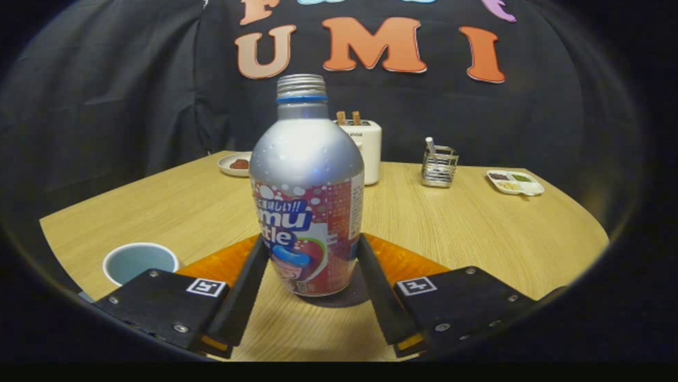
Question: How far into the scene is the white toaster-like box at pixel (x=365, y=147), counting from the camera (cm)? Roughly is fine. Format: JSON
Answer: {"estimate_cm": 50}

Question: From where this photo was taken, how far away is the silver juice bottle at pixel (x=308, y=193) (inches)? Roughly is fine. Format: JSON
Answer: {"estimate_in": 4}

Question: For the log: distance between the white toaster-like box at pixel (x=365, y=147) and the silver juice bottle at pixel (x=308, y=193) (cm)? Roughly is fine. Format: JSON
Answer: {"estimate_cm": 42}

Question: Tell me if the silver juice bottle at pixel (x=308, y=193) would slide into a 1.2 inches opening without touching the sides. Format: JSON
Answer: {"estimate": false}

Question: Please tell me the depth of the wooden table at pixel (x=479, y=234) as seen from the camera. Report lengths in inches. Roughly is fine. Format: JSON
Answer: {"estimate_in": 11}

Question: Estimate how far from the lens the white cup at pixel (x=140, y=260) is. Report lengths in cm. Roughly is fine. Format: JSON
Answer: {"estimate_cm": 15}

